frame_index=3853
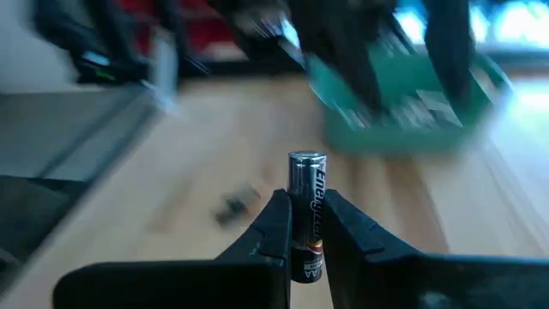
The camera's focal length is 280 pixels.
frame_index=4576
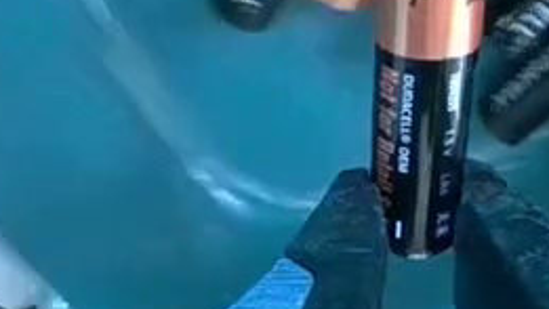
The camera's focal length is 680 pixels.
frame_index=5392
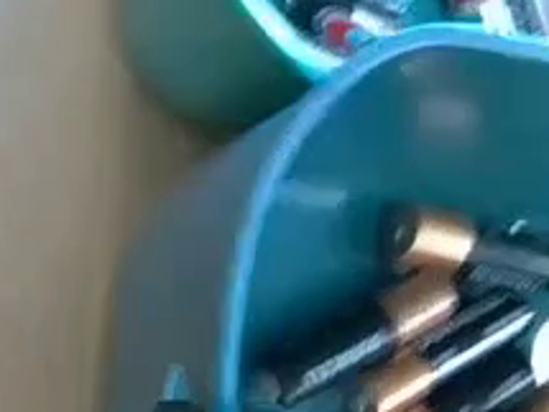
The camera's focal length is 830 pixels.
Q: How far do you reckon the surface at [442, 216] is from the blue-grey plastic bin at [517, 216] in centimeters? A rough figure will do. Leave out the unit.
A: 2
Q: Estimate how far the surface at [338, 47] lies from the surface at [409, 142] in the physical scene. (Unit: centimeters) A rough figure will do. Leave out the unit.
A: 4
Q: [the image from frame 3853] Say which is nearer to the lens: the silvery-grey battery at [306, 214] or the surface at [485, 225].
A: silvery-grey battery at [306, 214]
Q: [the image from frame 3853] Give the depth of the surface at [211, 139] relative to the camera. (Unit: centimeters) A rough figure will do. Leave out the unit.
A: 40
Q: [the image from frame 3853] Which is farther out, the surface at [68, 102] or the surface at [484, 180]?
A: surface at [68, 102]
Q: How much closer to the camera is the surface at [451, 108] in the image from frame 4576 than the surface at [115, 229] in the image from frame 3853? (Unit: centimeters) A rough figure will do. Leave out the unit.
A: 21
